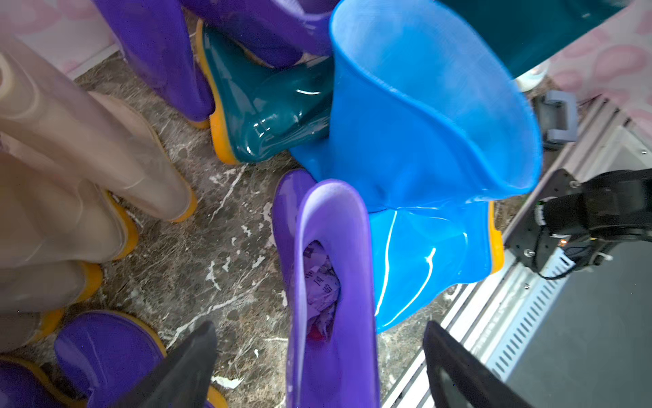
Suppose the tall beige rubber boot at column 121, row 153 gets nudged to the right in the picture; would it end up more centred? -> yes
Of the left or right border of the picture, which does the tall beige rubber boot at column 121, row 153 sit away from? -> right
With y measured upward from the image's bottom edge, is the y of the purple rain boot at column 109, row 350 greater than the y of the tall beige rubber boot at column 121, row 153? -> no
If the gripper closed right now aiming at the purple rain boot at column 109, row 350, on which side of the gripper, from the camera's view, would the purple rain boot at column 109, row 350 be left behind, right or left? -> left
